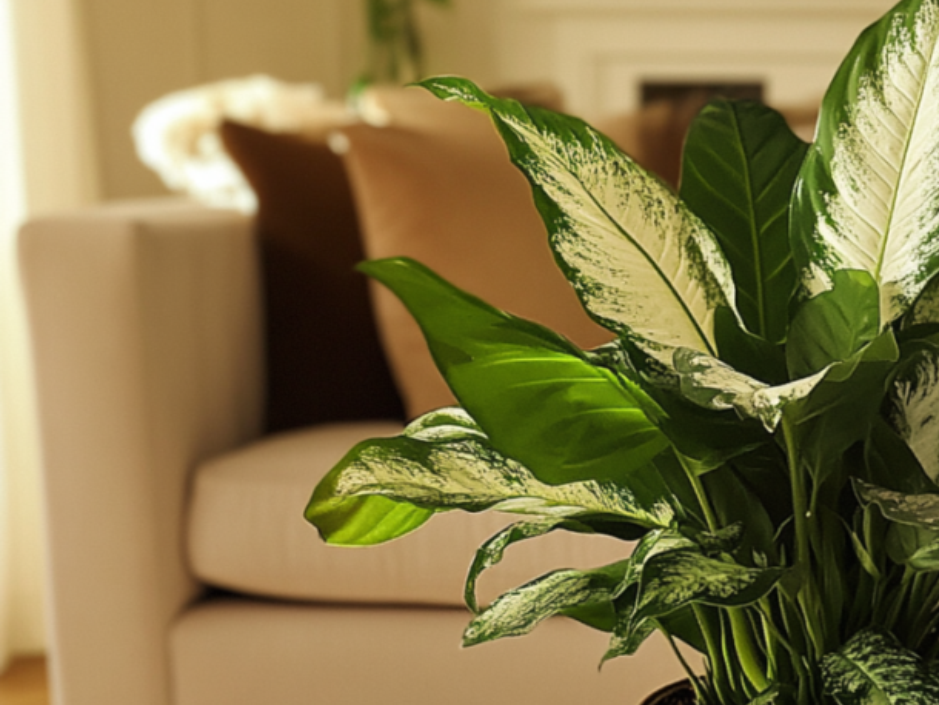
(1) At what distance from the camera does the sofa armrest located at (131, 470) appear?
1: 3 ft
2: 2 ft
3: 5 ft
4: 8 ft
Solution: 4
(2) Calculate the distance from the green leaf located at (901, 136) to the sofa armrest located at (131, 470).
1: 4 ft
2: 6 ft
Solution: 1
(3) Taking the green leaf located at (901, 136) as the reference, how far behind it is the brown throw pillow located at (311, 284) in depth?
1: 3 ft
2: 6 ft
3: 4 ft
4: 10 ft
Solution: 3
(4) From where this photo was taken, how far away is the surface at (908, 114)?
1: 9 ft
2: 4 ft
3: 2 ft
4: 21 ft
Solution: 2
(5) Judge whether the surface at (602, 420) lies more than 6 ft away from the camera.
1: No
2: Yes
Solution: 1
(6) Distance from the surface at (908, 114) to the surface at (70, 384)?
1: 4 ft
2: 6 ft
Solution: 1
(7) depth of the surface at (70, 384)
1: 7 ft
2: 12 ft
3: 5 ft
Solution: 1
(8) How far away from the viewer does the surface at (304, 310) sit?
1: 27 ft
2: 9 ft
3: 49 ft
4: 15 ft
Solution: 2
